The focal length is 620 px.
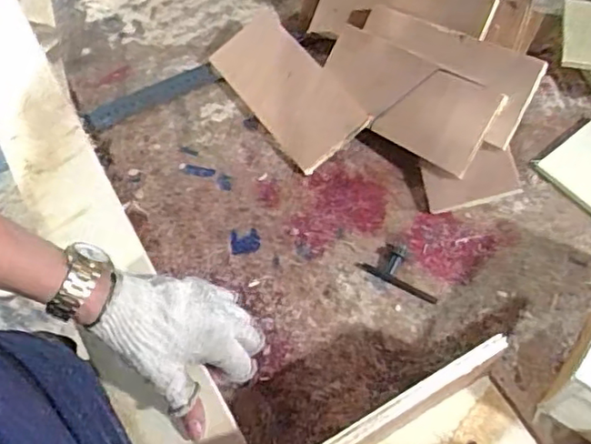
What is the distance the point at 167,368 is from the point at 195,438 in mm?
66

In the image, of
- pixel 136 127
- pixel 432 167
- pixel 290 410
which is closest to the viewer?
pixel 290 410

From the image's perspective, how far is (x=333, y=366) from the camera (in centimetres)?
53.8

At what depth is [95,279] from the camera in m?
0.445

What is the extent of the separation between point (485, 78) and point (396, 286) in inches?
8.24

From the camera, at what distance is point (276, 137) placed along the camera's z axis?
0.652 meters

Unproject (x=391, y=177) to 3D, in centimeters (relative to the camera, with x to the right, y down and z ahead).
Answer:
(9.7, -4.5, 62.4)

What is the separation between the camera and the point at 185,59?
712 mm

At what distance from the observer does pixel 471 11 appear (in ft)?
1.949

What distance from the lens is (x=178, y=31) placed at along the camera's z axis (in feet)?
2.433

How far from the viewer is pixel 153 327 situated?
46.1 cm

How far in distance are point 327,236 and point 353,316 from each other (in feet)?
0.279

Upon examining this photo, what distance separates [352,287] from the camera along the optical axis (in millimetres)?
572

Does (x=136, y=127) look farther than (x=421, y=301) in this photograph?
Yes

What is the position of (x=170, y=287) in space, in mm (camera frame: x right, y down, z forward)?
(-98, 52, 482)

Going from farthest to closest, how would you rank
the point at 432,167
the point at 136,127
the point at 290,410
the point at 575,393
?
1. the point at 136,127
2. the point at 432,167
3. the point at 290,410
4. the point at 575,393

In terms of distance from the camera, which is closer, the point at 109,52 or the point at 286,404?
the point at 286,404

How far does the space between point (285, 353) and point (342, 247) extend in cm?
11.6

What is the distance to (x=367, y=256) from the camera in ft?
1.918

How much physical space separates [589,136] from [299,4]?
0.361m

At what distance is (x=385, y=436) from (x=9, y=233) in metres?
0.326

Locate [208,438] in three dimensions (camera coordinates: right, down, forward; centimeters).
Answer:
(-6.8, 17.1, 48.5)

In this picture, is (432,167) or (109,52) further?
(109,52)
